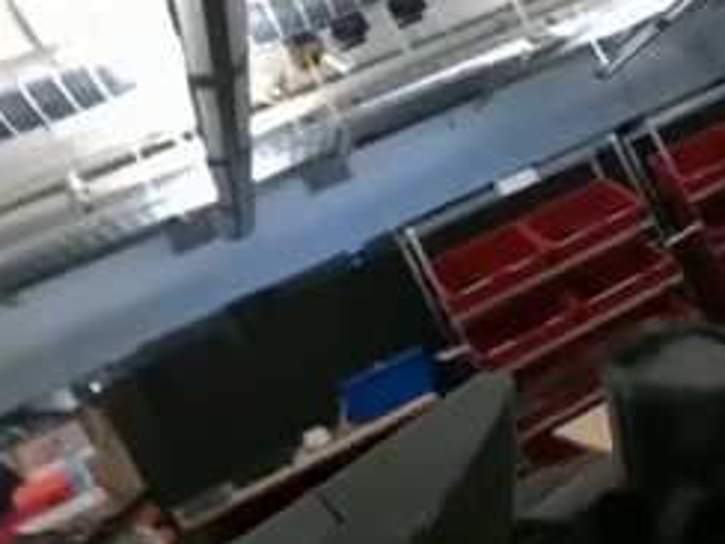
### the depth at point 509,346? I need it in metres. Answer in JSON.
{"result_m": 4.51}

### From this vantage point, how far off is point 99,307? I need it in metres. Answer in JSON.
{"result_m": 5.17}

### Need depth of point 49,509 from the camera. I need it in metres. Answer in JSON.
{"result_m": 3.01}

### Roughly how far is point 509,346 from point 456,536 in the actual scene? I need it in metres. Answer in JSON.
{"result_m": 4.50}

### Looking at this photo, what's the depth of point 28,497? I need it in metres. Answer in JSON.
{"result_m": 3.22}

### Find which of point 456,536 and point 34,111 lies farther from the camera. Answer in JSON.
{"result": "point 34,111"}

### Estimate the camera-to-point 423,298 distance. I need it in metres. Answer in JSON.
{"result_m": 4.74}

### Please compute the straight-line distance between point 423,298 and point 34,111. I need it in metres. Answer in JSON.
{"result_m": 1.84}

